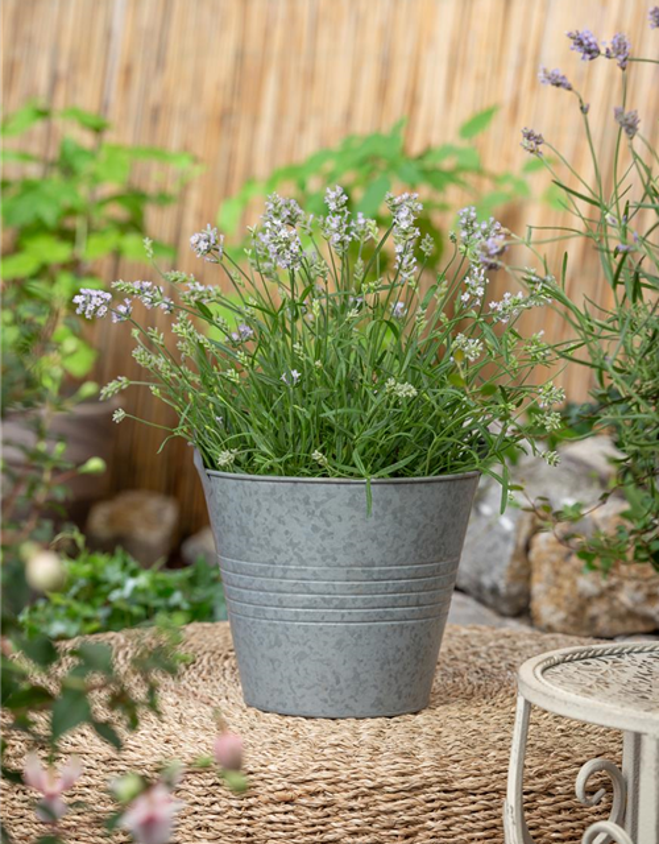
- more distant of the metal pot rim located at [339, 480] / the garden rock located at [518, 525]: The garden rock
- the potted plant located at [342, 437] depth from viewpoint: 1104 mm
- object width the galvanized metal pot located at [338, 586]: 177 mm
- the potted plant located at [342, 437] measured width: 356 mm
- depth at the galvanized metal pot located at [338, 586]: 1099 mm
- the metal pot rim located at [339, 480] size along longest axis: 183 mm
